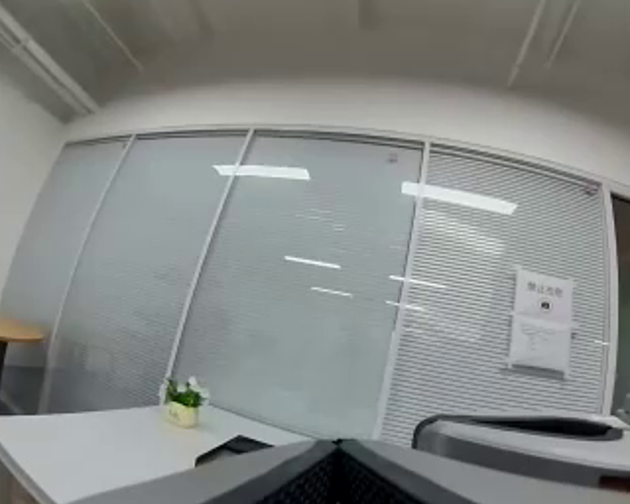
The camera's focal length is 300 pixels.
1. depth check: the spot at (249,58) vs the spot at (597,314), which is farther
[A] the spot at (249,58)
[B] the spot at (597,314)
[A]
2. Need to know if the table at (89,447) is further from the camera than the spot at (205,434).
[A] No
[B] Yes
[A]
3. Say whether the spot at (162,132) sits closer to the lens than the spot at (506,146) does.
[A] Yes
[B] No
[B]
